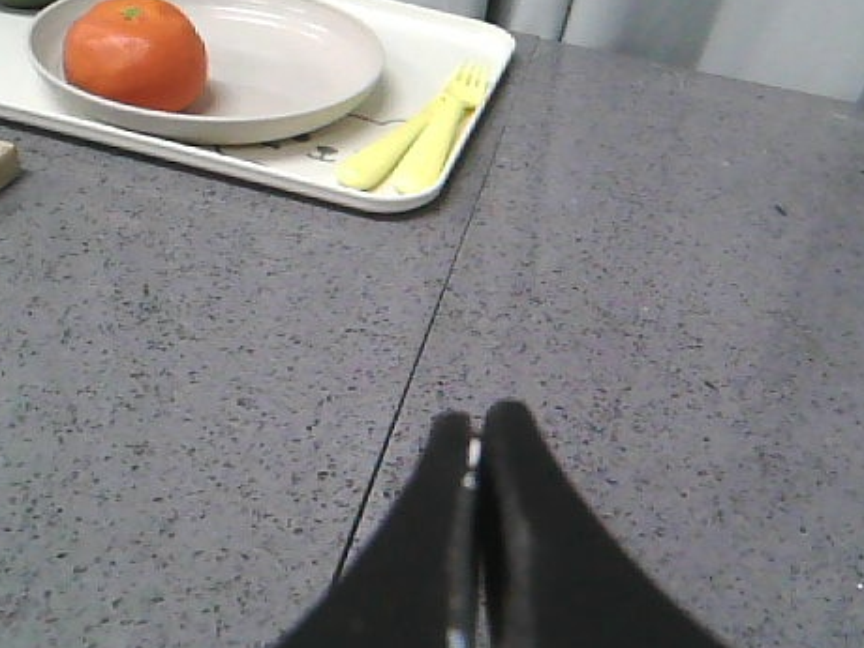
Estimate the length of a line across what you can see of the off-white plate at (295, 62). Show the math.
Physical span ≈ 19.3 cm
Opposite edges: (32, 61), (384, 61)
Span in pixels = 384 − 32 = 352 px
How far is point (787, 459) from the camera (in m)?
0.365
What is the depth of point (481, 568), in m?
0.090
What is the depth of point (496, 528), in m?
0.087
